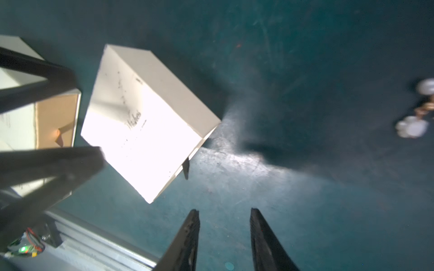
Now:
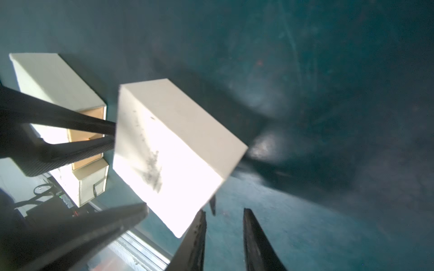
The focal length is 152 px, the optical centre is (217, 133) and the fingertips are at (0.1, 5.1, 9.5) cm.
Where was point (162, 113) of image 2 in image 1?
[147, 77]
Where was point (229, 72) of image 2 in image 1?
[212, 54]
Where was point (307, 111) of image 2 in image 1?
[276, 84]
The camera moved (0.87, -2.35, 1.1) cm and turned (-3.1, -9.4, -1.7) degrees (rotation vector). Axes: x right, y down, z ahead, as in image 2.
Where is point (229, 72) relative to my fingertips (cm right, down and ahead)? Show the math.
In image 1: (212, 54)
Lens distortion: small
Without the rotation = (212, 54) rotated by (3.1, 9.4, 1.7) degrees = (240, 43)
Disparity in y = 43 - 72 = -29 px
Pixels from centre = 43 - 133 = -90 px
Depth = (focal length * move down - pixels from centre * move ahead) / disparity = (152 * (-2.35) - (-90) * 1.1) / (-29) = (-357.2 - (-99)) / (-29) = -258.2 / (-29) = 8.9 cm
Right of the camera: about 0.7 cm
Down from the camera: about -3.3 cm
From the fingertips = (right, down, depth) - fingertips = (0.7, -3.3, 8.9) - (0.1, 5.1, 9.5) = (0.6, -8.4, -0.6) cm
Is that point where the fingertips would close? no
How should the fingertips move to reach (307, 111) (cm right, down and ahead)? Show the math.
In image 1: (276, 84)
Lens distortion: small, but non-square pixels can throw off triangulation
Depth by eye: about 8.2 cm
Right of the camera = (x - centre x) * depth / focal length = (307 - 217) * 8.2 / 152 = 4.9 cm
Down from the camera = (y - centre y) * depth / focal length = (111 - 133) * 8.2 / 152 = -1.2 cm
From the fingertips = (right, down, depth) - fingertips = (4.9, -1.2, 8.2) - (0.1, 5.1, 9.5) = (4.8, -6.3, -1.3) cm
Is that point where the fingertips would close? no
